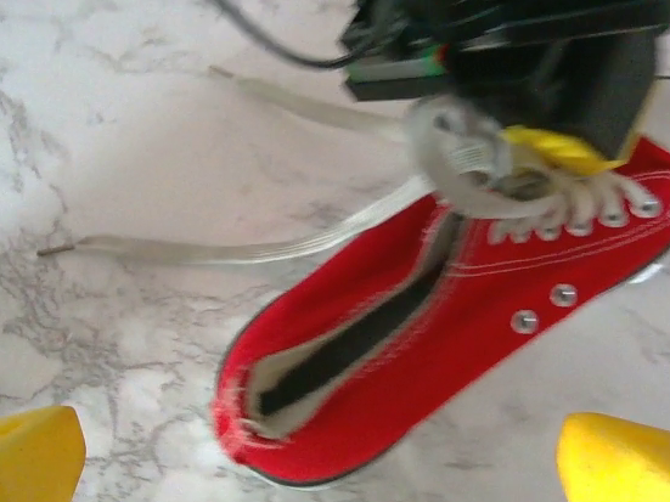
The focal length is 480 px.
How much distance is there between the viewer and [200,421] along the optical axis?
18.2cm

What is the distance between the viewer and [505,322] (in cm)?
15.9

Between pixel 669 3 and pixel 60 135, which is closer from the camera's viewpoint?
pixel 669 3

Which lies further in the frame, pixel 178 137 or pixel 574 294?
pixel 178 137

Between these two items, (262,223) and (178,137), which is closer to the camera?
(262,223)

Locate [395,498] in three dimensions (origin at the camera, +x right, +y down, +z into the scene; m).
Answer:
(0.022, 0.090, 0.173)

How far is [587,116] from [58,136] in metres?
0.239

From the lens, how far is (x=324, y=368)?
135mm

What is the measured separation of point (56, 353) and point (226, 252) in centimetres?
8.1

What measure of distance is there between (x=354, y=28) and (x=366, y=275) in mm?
82

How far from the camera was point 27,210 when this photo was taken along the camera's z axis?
0.725ft

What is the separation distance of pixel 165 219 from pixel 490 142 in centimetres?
14.8

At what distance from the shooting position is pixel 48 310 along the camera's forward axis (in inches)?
7.85

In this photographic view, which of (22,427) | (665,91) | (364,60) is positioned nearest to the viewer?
(22,427)

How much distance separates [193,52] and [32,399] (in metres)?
0.197

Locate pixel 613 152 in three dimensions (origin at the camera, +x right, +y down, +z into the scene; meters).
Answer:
(0.088, -0.031, 0.153)

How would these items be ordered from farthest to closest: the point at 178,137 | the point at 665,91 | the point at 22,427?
the point at 665,91 → the point at 178,137 → the point at 22,427

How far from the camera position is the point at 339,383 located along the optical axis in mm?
134

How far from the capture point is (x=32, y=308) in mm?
200

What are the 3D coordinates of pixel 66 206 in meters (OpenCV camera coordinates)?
(-0.128, -0.022, 0.223)

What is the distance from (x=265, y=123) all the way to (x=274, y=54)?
51mm

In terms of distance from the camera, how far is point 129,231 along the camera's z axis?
21.8cm

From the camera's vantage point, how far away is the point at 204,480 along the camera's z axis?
173mm
